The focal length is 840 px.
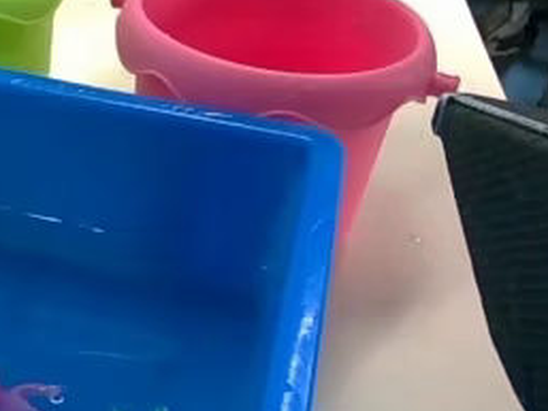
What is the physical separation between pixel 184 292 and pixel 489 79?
0.268 meters

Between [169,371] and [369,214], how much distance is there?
0.464 ft

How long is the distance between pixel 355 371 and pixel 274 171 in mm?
74

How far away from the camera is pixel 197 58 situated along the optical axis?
10.56 inches

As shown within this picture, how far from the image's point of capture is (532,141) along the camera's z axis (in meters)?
0.086

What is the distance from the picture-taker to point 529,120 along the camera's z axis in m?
0.088

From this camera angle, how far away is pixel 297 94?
0.265 meters

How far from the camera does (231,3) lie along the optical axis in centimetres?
34.4

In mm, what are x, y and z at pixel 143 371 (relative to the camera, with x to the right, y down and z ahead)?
(-40, 50, 251)

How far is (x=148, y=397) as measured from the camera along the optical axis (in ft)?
0.799

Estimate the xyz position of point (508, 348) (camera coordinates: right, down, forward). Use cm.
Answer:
(2.3, 1.4, 9.2)

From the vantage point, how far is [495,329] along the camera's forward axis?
0.096 metres

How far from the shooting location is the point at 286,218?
26.0 centimetres

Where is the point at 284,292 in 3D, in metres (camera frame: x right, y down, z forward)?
(0.002, 0.021, 0.205)

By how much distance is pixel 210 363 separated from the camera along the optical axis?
260 mm
